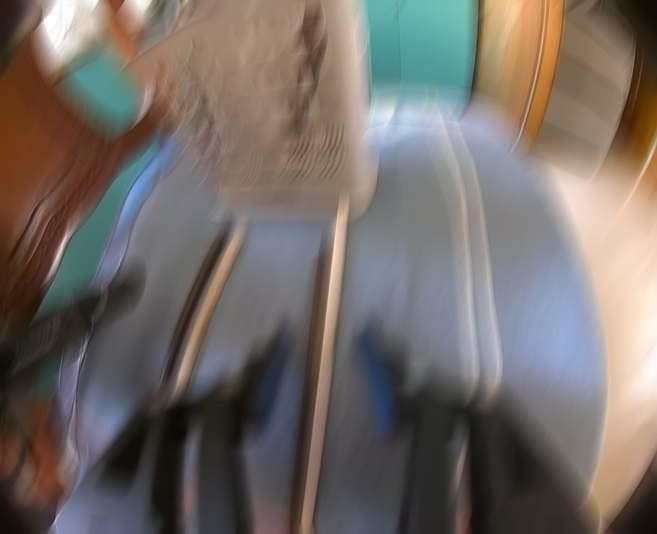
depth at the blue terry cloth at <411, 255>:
141mm
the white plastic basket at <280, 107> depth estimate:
113mm
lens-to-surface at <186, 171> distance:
223mm
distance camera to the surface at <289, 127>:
127mm
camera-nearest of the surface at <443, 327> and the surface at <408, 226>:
the surface at <443, 327>
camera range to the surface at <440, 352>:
109mm
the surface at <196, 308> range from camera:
146mm
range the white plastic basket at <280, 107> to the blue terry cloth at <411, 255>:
111mm
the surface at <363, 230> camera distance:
157mm
